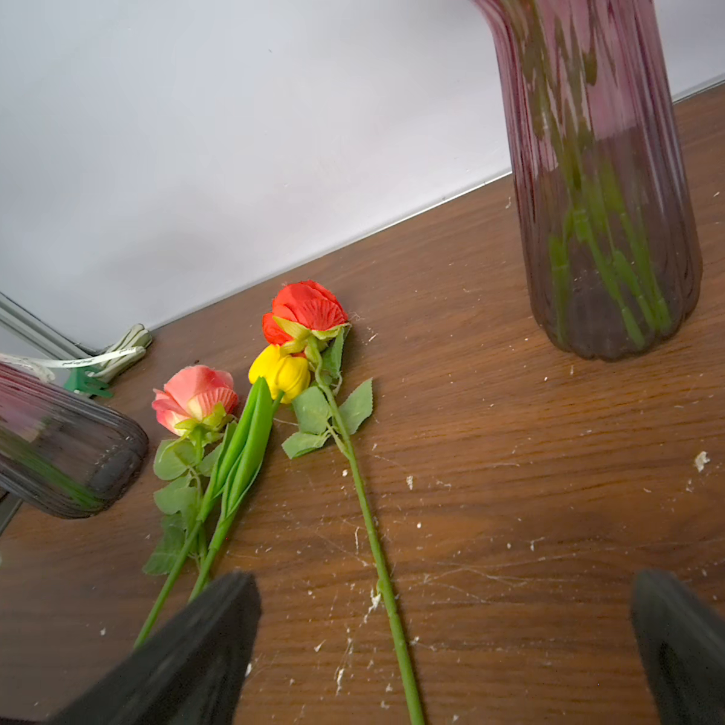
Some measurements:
To be in line with the thin leafy rose stem near (338, 426), the fingertips should slide 6.9 cm left.
Depth-wise, along the approach, the pink rose near (197, 394) lies in front of the fingers by 27.4 cm.
The left-right offset of the pink rose near (197, 394) with respect to the end effector is 21.9 cm left.
Depth-wise, along the approach, the yellow tulip lies in front of the fingers by 26.5 cm.
Measured against the claw, the yellow tulip lies left.
